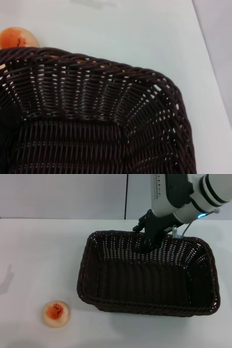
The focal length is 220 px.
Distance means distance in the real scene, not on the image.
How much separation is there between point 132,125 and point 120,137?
24 mm

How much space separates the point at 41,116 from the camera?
26.9 cm

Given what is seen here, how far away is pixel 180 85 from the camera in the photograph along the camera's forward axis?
356 millimetres

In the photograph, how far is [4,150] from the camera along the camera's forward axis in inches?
9.26

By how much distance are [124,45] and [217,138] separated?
8.01 inches

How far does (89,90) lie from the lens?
236 mm

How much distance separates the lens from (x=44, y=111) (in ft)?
0.867

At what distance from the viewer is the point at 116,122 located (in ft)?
0.940

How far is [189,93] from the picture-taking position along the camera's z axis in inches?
13.86

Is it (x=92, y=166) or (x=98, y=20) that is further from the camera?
(x=98, y=20)

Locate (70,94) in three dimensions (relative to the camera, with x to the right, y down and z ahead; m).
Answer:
(-0.053, 0.007, 0.241)

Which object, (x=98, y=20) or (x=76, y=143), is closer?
(x=76, y=143)

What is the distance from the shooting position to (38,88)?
0.231m

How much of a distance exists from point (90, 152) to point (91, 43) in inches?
7.06

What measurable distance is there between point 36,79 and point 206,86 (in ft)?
0.888

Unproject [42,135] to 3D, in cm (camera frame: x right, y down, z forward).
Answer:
(-8.9, 5.6, 25.8)

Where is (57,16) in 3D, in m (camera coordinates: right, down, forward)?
(-0.102, -0.119, 0.372)

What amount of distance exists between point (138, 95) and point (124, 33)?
17.9 centimetres

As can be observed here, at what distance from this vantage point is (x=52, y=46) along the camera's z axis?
13.31 inches

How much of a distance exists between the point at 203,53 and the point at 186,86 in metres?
0.090

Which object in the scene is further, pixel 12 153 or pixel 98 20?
pixel 98 20
